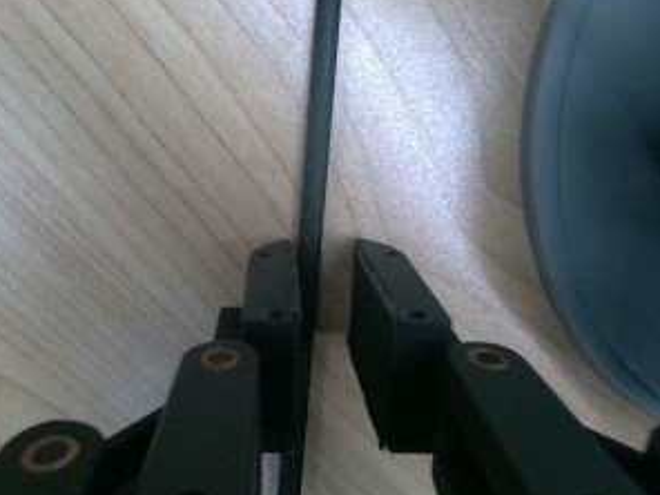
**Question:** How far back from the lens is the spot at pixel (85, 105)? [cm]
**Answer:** Roughly 9.7 centimetres.

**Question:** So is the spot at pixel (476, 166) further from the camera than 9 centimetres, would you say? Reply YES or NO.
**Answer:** YES.

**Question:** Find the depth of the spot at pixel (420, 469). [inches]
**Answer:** Roughly 4.8 inches.

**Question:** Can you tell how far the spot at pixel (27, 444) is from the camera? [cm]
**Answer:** Roughly 5.3 centimetres.

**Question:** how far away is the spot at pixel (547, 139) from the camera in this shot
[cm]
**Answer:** Roughly 10.6 centimetres.

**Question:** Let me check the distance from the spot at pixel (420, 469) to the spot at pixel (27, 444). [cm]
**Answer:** Roughly 9.5 centimetres.

